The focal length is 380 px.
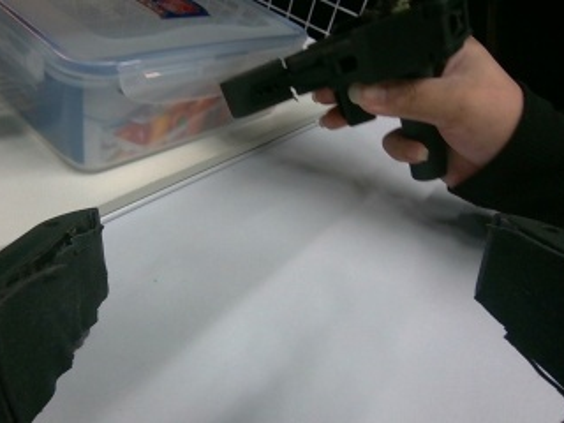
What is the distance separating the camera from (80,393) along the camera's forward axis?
142 mm

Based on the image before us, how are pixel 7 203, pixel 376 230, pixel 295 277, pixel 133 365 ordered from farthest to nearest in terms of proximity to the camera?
pixel 376 230 → pixel 295 277 → pixel 7 203 → pixel 133 365

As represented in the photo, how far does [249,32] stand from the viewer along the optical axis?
0.258 meters

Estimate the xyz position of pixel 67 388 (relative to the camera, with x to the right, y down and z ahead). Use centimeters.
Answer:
(-8.3, 6.9, 14.2)

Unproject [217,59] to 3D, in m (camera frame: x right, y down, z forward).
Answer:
(-0.039, -0.093, 0.230)

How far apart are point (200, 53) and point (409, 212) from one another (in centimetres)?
19.6

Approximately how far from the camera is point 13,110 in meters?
0.227

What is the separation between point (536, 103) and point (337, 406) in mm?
215

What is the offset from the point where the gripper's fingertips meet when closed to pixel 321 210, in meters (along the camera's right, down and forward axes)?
(0.026, -0.008, 0.161)

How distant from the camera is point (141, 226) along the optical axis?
0.699ft

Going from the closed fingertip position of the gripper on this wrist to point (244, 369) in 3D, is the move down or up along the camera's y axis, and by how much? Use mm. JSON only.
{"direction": "down", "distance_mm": 64}

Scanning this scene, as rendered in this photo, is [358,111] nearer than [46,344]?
No

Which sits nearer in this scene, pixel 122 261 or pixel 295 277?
pixel 122 261

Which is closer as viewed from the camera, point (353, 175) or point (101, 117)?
point (101, 117)

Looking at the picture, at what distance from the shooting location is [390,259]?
259 mm

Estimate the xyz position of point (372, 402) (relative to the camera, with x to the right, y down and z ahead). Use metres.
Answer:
(0.042, 0.088, 0.179)

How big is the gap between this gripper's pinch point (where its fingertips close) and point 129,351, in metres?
0.098

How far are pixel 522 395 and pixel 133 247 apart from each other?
8.68 inches

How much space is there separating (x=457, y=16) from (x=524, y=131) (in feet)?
0.285

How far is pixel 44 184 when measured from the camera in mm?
196

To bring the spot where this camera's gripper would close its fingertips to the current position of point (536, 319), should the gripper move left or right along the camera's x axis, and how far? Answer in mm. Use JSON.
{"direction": "right", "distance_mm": 47}

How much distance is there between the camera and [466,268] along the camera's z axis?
276 mm

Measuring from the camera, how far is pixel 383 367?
195 mm

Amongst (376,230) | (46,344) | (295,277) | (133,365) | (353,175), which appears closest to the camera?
(46,344)

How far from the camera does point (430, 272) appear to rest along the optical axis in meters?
0.261

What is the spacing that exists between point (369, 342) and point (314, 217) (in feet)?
0.307

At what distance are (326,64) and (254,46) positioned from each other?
63 millimetres
